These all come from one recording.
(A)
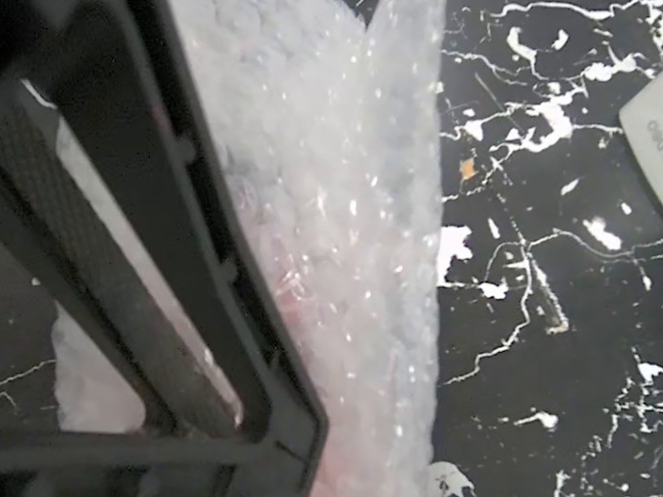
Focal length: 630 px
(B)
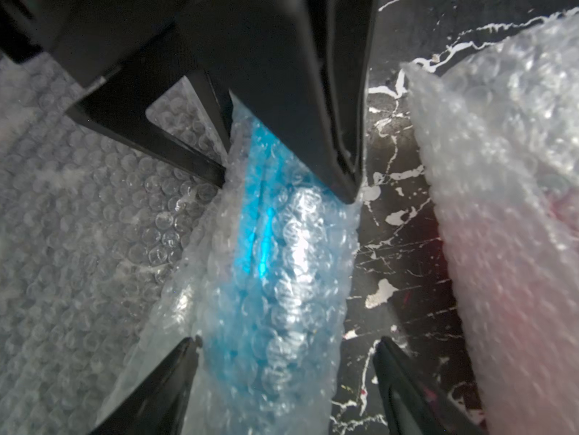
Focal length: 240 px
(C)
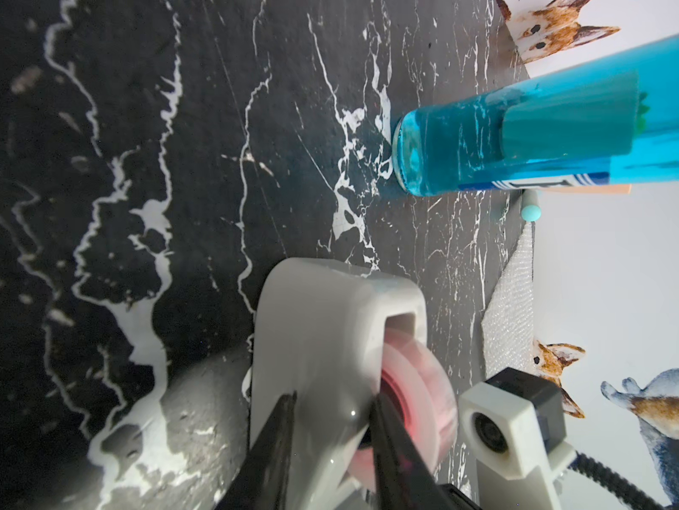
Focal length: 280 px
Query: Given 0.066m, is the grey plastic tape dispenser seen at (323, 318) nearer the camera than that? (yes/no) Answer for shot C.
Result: No
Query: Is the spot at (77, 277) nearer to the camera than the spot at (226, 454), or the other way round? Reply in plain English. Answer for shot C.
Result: Going with the spot at (77, 277).
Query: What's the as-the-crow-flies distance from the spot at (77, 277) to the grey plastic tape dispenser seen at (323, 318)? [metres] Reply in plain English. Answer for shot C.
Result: That's roughly 0.067m.
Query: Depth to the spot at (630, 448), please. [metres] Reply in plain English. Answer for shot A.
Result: That's 0.195m.
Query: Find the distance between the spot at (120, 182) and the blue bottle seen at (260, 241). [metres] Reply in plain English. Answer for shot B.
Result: Around 0.106m, point to point.
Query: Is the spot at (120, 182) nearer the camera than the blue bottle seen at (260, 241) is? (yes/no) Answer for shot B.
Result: No
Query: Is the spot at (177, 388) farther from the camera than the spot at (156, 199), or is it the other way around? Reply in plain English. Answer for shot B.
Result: The spot at (156, 199) is further away.
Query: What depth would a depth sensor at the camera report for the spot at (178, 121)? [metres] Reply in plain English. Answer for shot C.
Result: I'd say 0.088m.
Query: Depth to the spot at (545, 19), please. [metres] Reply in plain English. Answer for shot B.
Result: It's about 0.156m away.
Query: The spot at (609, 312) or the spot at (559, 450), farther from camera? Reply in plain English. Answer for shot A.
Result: Looks like the spot at (609, 312).
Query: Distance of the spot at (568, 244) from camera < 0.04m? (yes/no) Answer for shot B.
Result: No
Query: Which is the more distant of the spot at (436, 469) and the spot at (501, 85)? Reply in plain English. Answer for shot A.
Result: It would be the spot at (501, 85).
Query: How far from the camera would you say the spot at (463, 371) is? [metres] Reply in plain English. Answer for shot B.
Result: Its depth is about 0.137m.
